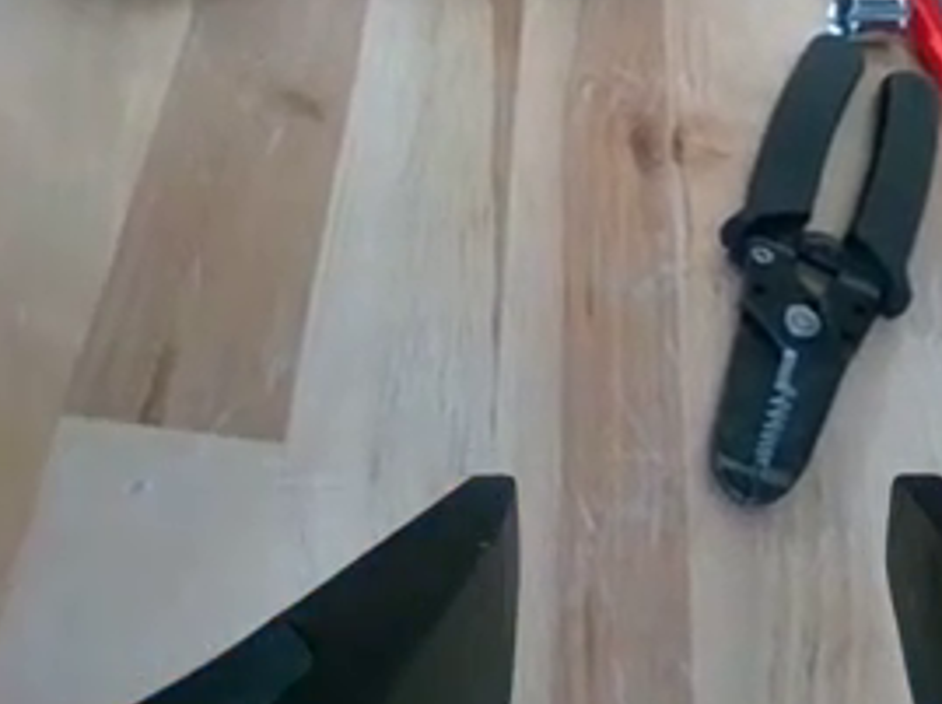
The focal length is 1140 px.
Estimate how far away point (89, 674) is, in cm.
20.0
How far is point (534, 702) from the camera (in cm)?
21.7
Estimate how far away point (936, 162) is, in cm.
33.8
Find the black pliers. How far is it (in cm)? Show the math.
Position in the image: (824, 285)
Edges: (731, 259), (907, 290)
Size in the image = sqrt((907 - 731)**2 + (290 - 259)**2) = 179 px
True size ~ 4.7 cm
Distance from the camera = focal length * true size / size in the image = 1140 * 4.7 / 179 = 29.9 cm
